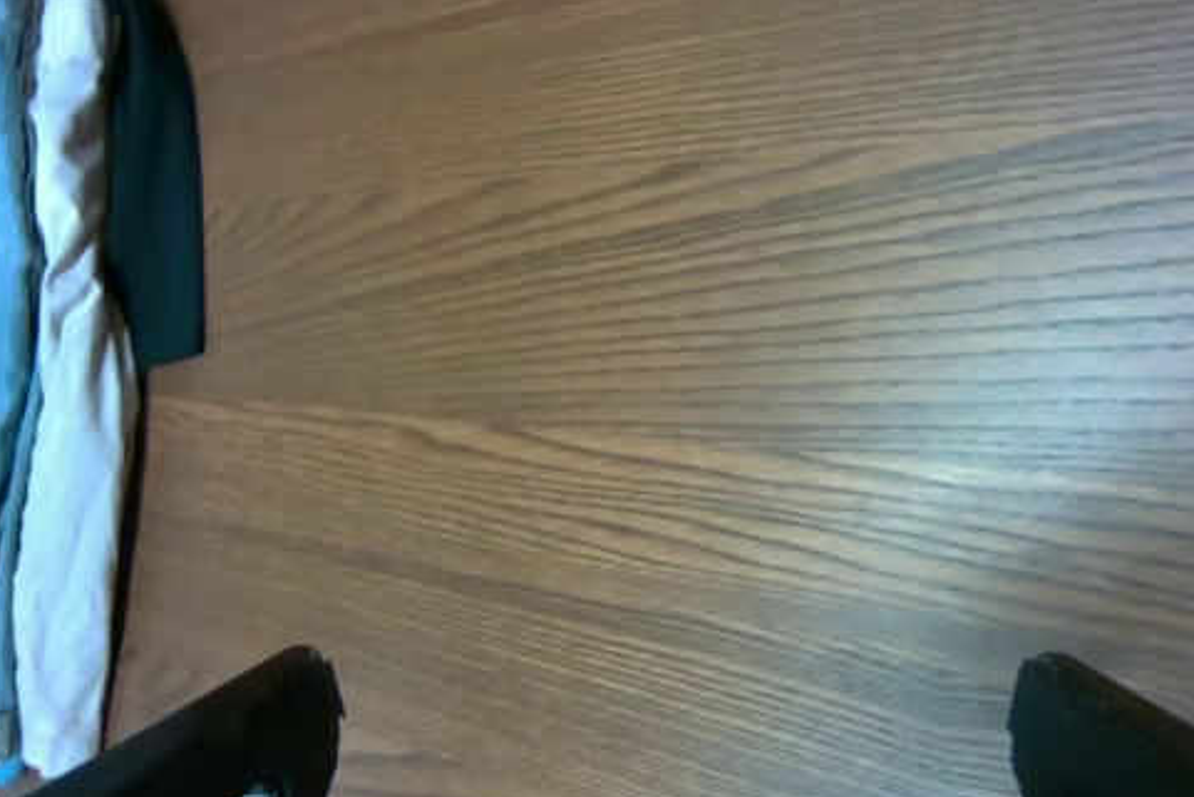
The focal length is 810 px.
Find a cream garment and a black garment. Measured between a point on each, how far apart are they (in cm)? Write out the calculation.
Cream garment: at (80, 343), depth ~ 49.5 cm
Black garment: at (152, 130), depth ~ 50.8 cm
Difference across the image ~ 14.1 cm
Depth difference = 50.8 - 49.5 = 1.3 cm
Distance = sqrt(difference across the image**2 + depth difference**2) = sqrt(14.1**2 + 1.3**2) = 14.2 cm
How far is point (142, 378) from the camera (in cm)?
52.2
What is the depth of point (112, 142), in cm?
50.9
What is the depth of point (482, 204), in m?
0.400
